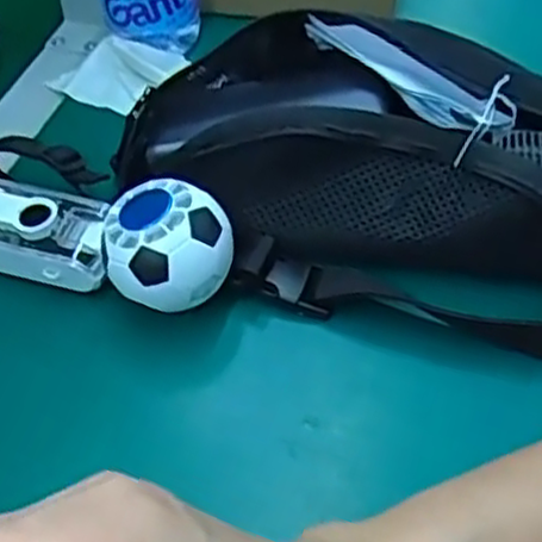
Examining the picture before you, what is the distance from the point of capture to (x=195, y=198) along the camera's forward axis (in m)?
0.40

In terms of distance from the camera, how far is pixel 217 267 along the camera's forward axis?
15.59 inches

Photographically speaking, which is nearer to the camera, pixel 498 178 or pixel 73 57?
pixel 498 178

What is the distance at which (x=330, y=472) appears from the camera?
36.1cm

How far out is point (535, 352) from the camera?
1.316 ft

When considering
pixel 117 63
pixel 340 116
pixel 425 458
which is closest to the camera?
pixel 425 458

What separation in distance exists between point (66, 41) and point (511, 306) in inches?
14.67

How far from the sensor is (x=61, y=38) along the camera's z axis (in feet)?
2.02

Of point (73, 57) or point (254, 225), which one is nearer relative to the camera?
point (254, 225)

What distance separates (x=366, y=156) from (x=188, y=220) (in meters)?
0.10

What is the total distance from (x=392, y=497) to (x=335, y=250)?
137 millimetres

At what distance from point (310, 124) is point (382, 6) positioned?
248 mm

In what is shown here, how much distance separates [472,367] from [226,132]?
0.17 metres

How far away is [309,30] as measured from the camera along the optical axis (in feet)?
1.47

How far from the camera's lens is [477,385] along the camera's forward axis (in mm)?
395

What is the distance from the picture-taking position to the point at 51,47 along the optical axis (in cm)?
61.0

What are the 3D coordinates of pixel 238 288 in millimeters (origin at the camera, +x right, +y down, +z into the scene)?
(-16, 10, 424)

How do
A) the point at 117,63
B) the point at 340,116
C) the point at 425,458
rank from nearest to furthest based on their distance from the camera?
the point at 425,458, the point at 340,116, the point at 117,63

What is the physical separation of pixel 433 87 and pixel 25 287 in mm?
240

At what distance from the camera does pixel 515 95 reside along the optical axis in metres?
0.44

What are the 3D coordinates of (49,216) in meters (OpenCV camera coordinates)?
(-0.114, -0.027, 0.432)

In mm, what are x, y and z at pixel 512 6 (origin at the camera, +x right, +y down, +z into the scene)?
(236, -255, 830)

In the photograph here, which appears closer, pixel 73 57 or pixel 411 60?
pixel 411 60
